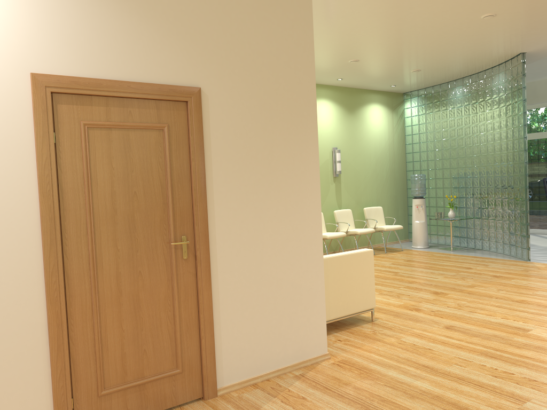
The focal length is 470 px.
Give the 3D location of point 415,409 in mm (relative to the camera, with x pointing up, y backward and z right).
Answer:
(-1278, -2956, 885)

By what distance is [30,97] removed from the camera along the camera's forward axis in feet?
8.52

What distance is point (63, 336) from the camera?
2.69m

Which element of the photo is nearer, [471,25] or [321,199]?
[471,25]

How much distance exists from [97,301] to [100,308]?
0.16 feet

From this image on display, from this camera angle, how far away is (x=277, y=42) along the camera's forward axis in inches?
140

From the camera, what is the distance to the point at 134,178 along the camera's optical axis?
2.95m

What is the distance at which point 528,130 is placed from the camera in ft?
36.3

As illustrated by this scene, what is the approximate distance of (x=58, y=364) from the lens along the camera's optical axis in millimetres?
2676

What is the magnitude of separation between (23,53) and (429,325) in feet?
13.3

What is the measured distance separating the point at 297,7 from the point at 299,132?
964 mm

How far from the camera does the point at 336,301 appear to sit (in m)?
4.52

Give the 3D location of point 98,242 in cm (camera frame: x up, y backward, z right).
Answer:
(-22, -283, -104)

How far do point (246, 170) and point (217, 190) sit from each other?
28 centimetres

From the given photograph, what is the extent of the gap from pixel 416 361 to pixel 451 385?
478mm

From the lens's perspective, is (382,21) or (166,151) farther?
(382,21)

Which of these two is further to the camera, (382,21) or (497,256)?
(497,256)

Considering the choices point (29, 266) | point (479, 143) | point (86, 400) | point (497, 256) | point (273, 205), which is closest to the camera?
point (29, 266)

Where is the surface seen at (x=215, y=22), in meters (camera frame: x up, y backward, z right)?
(1.25, -3.26, -0.40)

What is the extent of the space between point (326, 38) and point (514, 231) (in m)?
4.70

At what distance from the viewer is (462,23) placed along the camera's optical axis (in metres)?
5.96

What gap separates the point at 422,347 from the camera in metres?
4.03

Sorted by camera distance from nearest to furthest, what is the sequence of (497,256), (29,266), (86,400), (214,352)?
(29,266) < (86,400) < (214,352) < (497,256)
